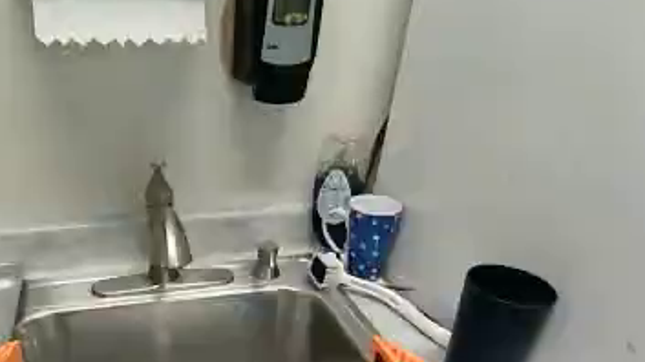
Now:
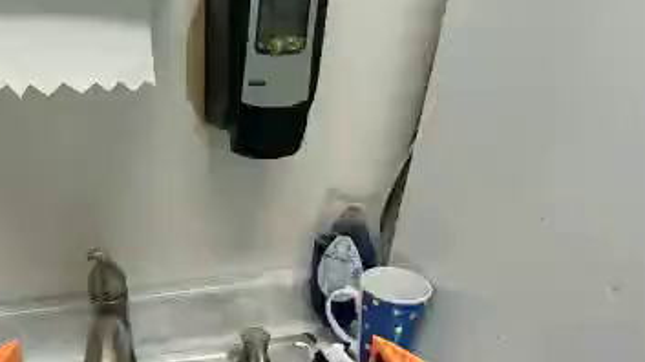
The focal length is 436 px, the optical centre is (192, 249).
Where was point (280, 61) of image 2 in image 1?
[289, 30]
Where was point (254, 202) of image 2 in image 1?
[269, 145]
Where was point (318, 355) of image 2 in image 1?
[315, 260]
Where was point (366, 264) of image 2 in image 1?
[354, 192]
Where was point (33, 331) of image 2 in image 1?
[98, 240]
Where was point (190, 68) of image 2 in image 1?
[223, 37]
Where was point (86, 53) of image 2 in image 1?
[164, 19]
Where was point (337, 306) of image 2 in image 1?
[331, 226]
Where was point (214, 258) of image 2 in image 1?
[236, 190]
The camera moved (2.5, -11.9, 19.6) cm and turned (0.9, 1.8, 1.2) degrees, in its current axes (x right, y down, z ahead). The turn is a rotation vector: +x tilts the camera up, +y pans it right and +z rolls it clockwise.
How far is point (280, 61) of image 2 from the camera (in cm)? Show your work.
Same point in image 1: (289, 30)
Lens distortion: small
Corrected for the turn = (289, 30) rotated by (-0.9, -1.8, -1.2) degrees = (270, 38)
Shift in y = 38 - 61 = -23 px
Pixels from centre = 38 - 249 = -211 px
Depth = (focal length · move down - pixels from centre · move ahead) / shift = (436 · (-11.9) - (-211) · 19.6) / (-23) = (-5188.4 - (-4135.6)) / (-23) = -1052.8 / (-23) = 45.8 cm
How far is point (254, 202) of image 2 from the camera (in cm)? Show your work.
Same point in image 1: (269, 145)
Lens distortion: small
Corrected for the turn = (269, 145) rotated by (-0.9, -1.8, -1.2) degrees = (253, 151)
Shift in y = 151 - 202 = -51 px
Pixels from centre = 151 - 249 = -98 px
Depth = (focal length · move down - pixels from centre · move ahead) / shift = (436 · (-11.9) - (-98) · 19.6) / (-51) = (-5188.4 - (-1920.8)) / (-51) = -3267.6 / (-51) = 64.1 cm
